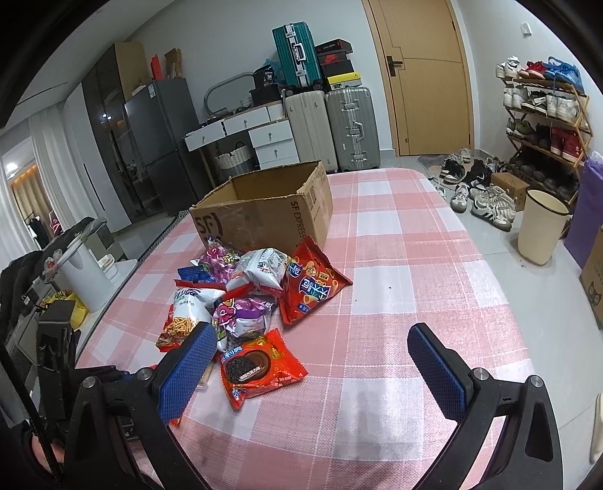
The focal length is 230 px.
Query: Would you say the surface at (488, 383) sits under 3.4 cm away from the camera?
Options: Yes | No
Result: No
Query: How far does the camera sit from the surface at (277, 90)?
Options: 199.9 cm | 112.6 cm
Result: 199.9 cm
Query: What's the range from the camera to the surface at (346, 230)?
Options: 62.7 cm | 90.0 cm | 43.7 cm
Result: 43.7 cm
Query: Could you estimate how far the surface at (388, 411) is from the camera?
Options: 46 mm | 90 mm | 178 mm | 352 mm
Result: 178 mm
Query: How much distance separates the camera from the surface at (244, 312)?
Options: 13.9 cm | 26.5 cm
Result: 26.5 cm
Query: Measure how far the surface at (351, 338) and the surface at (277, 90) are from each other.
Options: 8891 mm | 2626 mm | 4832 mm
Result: 2626 mm
